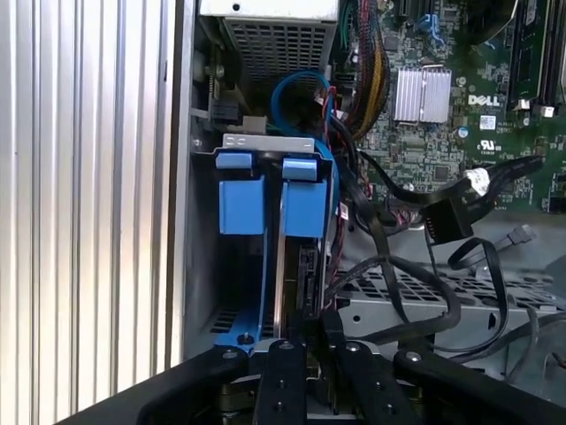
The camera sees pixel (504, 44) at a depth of 29 cm.
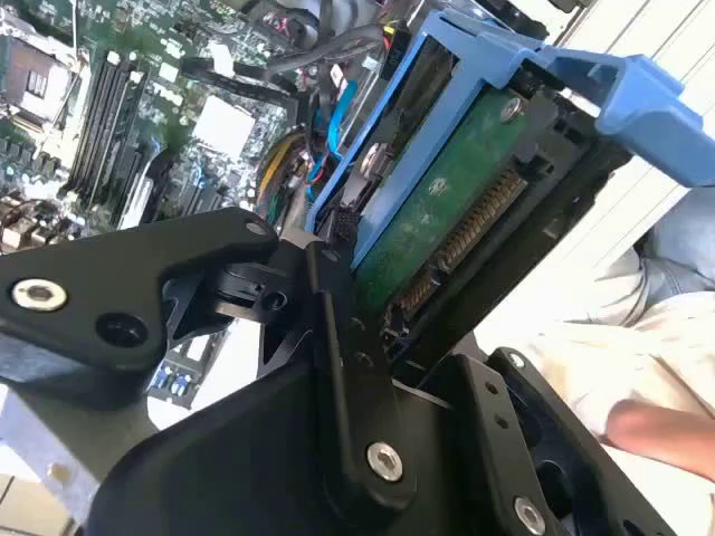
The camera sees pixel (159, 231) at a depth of 9 cm.
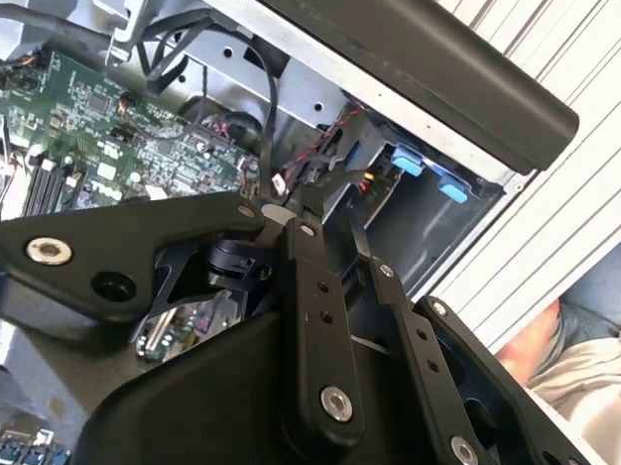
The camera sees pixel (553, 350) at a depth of 75 cm.
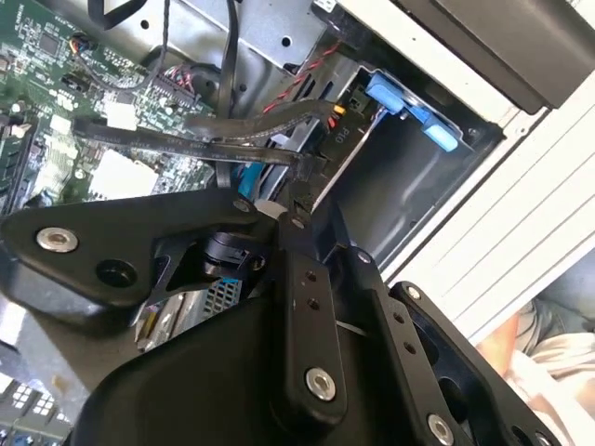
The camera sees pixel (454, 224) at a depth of 37 cm.
